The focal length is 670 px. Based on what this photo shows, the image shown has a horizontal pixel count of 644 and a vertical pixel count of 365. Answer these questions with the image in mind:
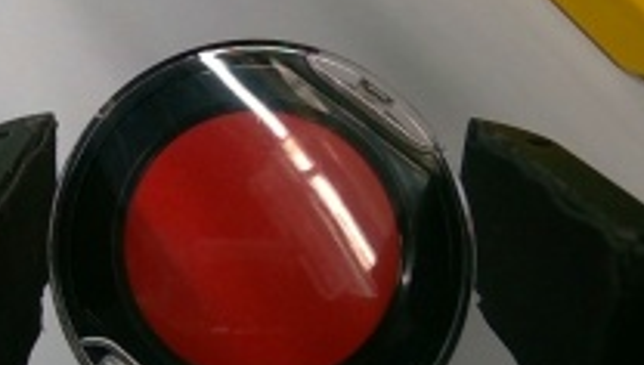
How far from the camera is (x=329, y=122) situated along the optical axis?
0.086 metres

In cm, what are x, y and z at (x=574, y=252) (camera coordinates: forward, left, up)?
(7.9, -2.6, -0.7)

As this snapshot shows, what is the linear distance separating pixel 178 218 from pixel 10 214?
0.020 m

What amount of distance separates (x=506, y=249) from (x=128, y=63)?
5.14 inches

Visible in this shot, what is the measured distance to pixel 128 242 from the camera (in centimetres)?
7.9

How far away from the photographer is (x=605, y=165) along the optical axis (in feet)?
0.676

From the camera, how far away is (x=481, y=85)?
20.6cm

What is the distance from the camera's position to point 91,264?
7.8 centimetres

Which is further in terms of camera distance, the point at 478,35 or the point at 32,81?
the point at 478,35

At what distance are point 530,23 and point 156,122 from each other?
160mm

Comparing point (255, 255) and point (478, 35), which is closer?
point (255, 255)

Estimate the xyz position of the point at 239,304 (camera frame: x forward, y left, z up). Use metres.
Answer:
(0.080, 0.010, -0.014)

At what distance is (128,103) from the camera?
0.082 meters

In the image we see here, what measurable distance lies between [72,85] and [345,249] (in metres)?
0.130

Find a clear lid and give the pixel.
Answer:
(264, 258)

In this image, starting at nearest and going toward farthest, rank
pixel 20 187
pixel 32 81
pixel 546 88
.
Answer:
pixel 20 187
pixel 32 81
pixel 546 88

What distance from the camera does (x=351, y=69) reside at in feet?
0.288

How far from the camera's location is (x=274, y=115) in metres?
0.085
